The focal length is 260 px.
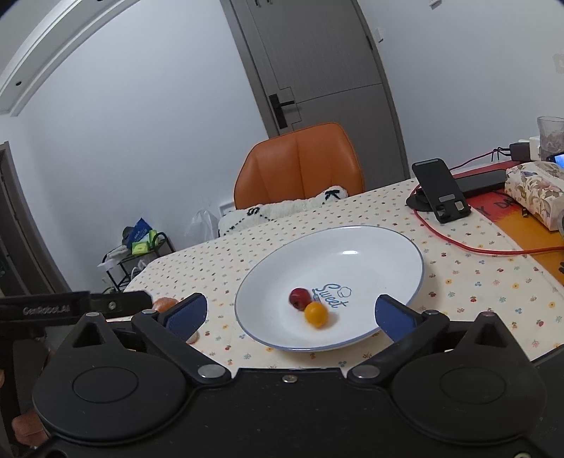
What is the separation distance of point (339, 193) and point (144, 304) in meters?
0.64

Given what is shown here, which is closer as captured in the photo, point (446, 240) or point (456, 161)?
point (446, 240)

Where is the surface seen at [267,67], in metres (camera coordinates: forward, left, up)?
(1.473, 0.147, 1.081)

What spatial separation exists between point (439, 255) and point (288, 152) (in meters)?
0.71

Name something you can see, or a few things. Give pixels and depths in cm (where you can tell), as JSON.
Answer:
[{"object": "small orange fruit", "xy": [316, 314], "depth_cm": 25.4}, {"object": "red cable", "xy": [499, 252]}, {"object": "small red fruit", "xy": [299, 297], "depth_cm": 28.4}, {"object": "white plate", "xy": [352, 253], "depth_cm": 33.9}]

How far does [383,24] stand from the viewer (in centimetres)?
113.8

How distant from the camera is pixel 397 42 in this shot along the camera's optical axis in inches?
43.76

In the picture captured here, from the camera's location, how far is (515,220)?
284mm

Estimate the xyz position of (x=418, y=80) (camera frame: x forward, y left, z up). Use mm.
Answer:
(1118, -689, 821)

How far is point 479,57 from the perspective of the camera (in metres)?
0.60

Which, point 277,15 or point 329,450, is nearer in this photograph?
point 329,450

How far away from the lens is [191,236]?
1.67m

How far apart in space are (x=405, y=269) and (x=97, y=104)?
7.634 feet

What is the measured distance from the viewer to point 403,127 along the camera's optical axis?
157.4cm

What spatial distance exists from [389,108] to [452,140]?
684 mm

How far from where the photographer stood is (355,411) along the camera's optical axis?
0.04 meters

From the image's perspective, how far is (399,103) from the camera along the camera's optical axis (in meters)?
1.47

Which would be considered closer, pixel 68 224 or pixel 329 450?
pixel 329 450
